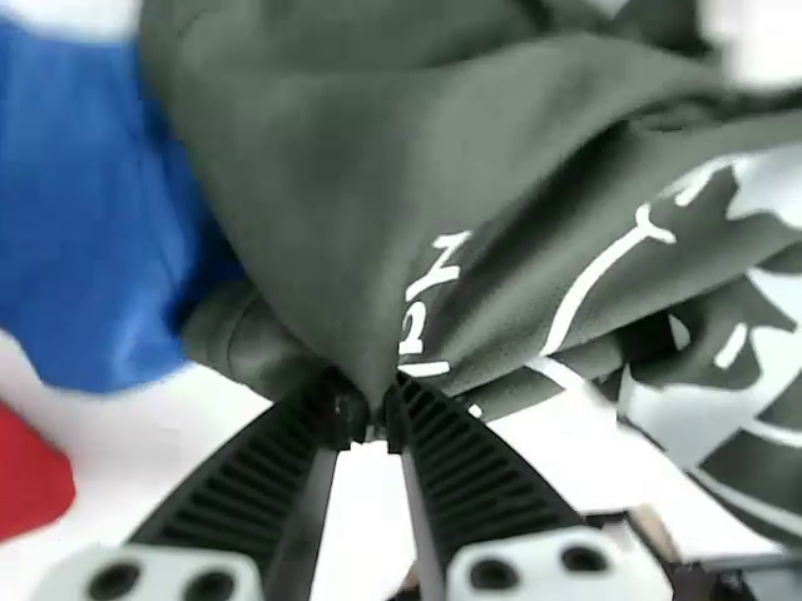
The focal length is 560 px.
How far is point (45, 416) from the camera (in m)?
0.187
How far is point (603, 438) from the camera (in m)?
0.216
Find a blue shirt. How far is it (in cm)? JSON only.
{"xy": [75, 212], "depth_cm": 12.8}
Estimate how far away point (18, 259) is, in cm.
13.1
